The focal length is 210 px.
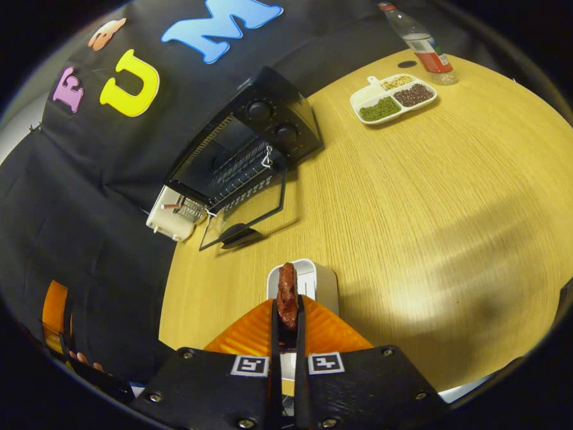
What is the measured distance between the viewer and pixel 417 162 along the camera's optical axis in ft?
0.68

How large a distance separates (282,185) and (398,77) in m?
0.33

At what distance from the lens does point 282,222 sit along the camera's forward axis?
33.9 cm

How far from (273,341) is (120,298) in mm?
1350

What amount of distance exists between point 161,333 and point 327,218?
725 millimetres

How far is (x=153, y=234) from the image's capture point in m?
1.04

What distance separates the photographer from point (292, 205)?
1.132 feet

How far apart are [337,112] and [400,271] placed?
0.39 m

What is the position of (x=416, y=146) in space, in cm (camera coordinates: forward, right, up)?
(21.6, 16.8, 10.0)

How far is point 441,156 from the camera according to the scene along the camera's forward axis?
0.18 meters

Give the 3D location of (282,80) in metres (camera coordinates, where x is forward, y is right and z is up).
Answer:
(0.376, -0.008, 0.346)

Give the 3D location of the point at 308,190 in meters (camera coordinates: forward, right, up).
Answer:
(0.334, 0.036, 0.044)

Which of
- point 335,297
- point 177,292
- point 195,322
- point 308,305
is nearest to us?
point 308,305

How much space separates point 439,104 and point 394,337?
0.35 meters

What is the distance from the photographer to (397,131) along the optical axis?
0.819 ft

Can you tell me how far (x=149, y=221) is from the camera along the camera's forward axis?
1.918 ft

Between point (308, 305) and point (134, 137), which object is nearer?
point (308, 305)

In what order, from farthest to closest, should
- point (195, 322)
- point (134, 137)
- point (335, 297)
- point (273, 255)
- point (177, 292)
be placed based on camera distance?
point (134, 137), point (177, 292), point (195, 322), point (273, 255), point (335, 297)

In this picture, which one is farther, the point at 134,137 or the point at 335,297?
the point at 134,137

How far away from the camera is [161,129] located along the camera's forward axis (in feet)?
2.15

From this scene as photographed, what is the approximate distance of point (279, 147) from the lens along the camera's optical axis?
0.35 m

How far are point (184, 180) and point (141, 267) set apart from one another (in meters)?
1.05

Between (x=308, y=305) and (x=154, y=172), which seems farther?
(x=154, y=172)
